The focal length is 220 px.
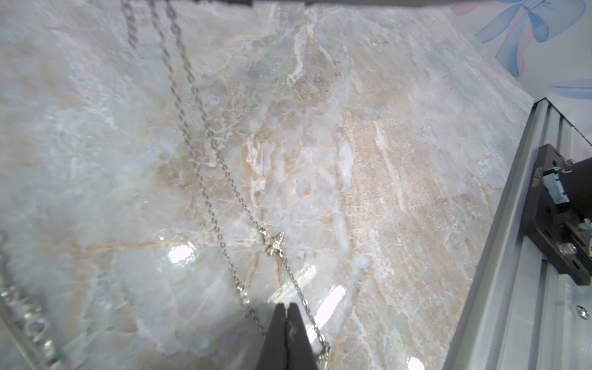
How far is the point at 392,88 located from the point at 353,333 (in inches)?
8.28

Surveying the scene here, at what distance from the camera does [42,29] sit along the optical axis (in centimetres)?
10.9

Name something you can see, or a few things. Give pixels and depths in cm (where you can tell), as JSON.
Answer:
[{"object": "aluminium rail", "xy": [504, 259], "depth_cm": 18.4}, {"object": "chunky chain", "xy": [19, 303]}]

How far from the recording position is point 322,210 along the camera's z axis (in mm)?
133

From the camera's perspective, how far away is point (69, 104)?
10.0 cm

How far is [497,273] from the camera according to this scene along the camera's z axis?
17.4cm

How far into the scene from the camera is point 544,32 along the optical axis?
405mm

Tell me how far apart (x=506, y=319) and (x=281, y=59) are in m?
0.24

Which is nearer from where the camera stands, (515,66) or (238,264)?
(238,264)

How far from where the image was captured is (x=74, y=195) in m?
0.09

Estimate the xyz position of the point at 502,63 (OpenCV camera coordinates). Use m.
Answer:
(0.414, -0.228, 0.454)

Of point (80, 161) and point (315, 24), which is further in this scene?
point (315, 24)

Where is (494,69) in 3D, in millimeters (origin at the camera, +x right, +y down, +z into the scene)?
(342, -186, 390)

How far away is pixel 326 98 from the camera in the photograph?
0.18 m

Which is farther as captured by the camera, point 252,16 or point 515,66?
point 515,66

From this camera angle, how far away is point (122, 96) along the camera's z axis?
11.2 cm

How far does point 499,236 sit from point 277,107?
0.22 metres

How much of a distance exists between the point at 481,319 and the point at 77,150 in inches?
9.84
